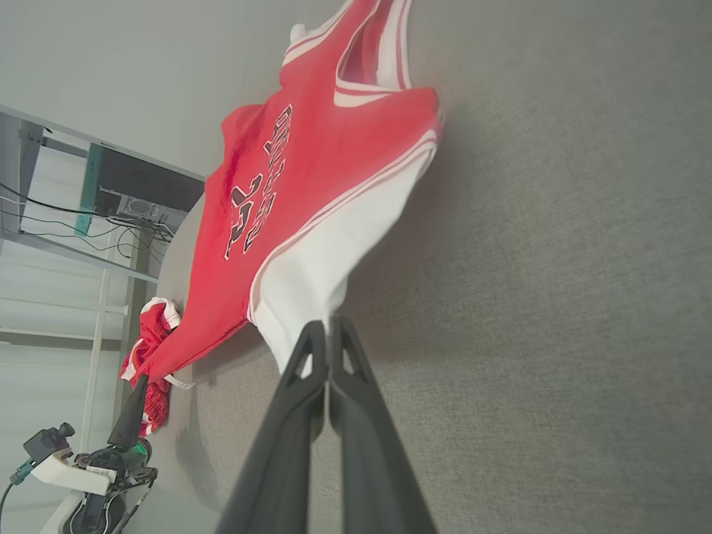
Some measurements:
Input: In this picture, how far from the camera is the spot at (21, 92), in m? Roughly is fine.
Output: 0.62
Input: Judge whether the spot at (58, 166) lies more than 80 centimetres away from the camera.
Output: yep
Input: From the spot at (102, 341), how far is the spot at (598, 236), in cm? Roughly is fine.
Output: 219
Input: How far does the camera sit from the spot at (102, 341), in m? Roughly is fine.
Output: 1.79
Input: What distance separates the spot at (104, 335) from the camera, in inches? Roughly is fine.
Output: 71
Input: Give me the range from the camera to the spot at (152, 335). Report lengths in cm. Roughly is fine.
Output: 51
